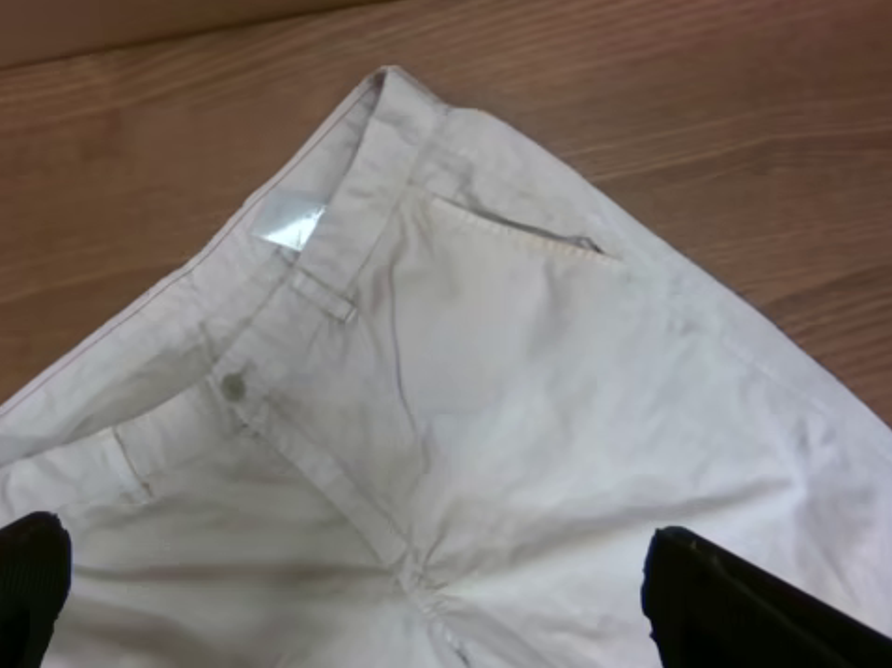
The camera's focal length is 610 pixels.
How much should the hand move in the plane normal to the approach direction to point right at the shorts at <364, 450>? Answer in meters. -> right: 0.003, then down: 0.178
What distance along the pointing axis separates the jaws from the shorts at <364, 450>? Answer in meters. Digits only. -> 0.262
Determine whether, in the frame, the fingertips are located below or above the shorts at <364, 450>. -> below
